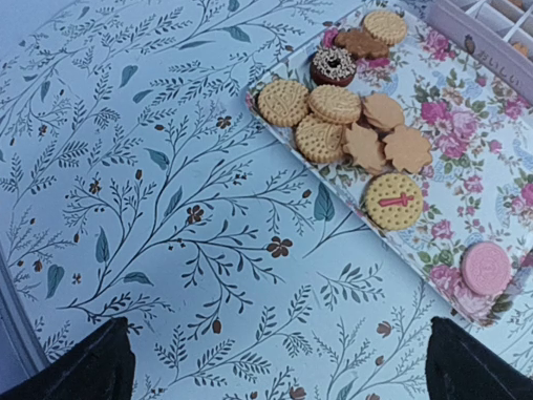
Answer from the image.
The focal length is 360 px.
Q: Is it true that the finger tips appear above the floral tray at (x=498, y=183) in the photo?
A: No
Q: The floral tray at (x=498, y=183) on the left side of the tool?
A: No
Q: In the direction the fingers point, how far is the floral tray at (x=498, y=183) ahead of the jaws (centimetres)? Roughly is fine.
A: Roughly 18 cm
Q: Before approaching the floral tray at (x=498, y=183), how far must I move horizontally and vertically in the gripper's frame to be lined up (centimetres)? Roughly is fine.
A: Right 20 cm, down 5 cm
